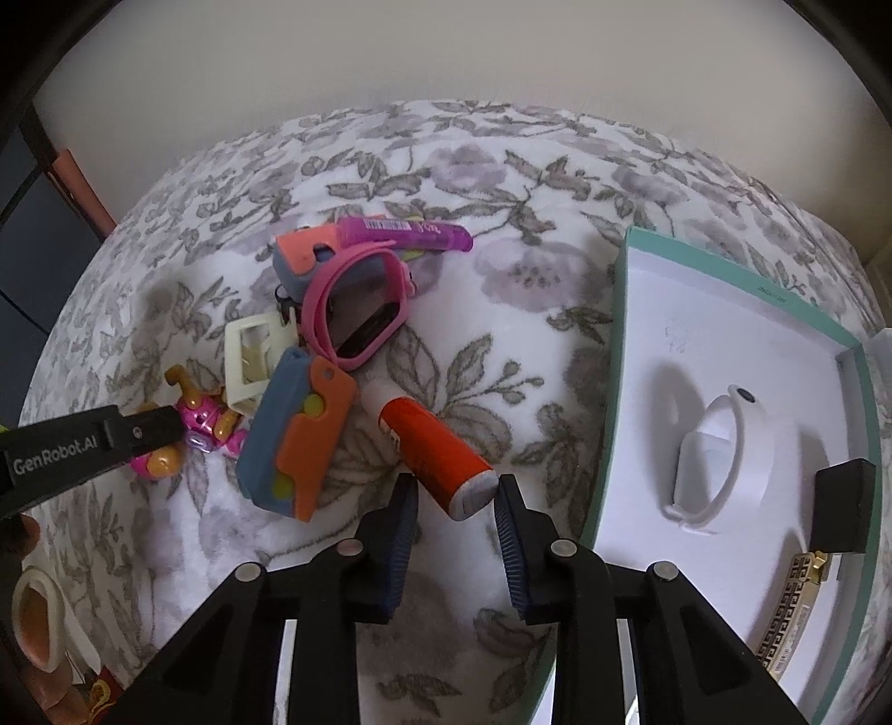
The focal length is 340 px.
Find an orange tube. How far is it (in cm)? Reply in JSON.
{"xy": [453, 474], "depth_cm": 10.8}
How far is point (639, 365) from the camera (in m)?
0.15
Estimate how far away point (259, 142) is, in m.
0.35
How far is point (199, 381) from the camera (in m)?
0.18
